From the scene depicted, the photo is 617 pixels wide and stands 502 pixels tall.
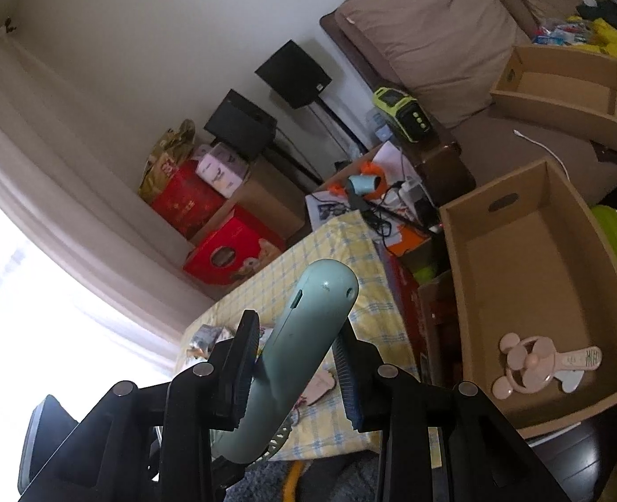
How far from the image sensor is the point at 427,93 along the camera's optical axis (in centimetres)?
65.6

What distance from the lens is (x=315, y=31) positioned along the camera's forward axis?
843mm

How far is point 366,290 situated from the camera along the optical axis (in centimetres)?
36.0

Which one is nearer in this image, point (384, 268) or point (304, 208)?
point (384, 268)

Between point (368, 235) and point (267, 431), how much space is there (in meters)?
0.379

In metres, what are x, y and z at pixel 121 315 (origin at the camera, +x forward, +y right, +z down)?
(0.654, -0.551, 0.194)

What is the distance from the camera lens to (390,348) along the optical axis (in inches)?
11.69

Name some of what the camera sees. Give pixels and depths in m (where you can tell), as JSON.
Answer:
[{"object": "pink mouse-eared hand fan", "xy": [540, 364]}, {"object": "open cardboard box", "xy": [470, 308], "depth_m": 0.340}]

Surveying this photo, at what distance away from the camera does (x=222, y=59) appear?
890 mm

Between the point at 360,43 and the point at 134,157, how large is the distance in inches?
39.52

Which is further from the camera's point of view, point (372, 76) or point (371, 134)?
point (371, 134)

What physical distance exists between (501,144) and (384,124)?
43.2 cm

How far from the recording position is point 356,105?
1.062m

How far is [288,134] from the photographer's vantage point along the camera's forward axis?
114.4 centimetres

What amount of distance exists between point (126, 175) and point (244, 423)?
111.1 cm

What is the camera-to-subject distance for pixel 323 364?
327 mm

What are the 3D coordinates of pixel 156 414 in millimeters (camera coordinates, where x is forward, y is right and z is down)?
(62, -45, 49)

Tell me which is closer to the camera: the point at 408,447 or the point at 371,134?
the point at 408,447
